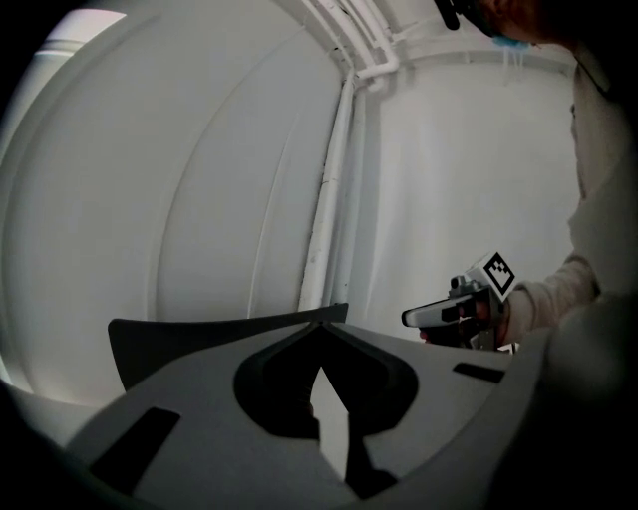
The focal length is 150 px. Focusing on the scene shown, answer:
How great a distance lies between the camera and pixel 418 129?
2.663 ft

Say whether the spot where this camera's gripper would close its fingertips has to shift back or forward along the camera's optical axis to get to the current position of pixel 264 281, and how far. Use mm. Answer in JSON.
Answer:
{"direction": "forward", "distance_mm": 388}

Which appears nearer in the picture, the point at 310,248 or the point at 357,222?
the point at 310,248

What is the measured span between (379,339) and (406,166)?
1159mm

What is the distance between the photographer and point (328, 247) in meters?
0.60

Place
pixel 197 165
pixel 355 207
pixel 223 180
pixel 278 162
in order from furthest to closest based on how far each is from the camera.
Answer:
pixel 355 207 > pixel 278 162 > pixel 223 180 > pixel 197 165

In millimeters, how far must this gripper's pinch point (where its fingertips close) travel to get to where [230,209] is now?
419

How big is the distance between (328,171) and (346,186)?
0.19 meters

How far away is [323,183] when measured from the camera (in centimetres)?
65.5

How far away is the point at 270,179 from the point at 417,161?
96.4 centimetres

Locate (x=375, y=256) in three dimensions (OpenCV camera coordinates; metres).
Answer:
(0.358, 0.017, 0.936)

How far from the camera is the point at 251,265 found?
1.490 feet

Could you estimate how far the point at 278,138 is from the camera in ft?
1.54

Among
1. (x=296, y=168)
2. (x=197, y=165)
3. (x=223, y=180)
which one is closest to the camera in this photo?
(x=197, y=165)

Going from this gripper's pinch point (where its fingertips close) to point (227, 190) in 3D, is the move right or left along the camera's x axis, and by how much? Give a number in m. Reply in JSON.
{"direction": "left", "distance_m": 0.268}

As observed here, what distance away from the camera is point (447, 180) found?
2.296 ft

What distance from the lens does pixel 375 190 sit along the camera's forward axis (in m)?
0.98

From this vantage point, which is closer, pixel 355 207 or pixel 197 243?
pixel 197 243

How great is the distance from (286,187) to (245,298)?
0.42m

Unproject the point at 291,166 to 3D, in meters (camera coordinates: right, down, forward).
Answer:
(-0.110, -0.342, 0.536)

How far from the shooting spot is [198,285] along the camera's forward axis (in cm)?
33.0

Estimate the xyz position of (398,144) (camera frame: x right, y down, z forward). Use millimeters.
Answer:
(584, -814, 902)

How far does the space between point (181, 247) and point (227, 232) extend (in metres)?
0.13

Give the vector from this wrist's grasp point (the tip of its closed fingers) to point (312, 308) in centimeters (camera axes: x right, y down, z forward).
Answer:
(-3.7, 16.2, 46.3)

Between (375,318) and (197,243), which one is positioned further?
(375,318)

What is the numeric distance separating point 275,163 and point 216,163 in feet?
0.69

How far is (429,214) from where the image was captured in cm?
75.8
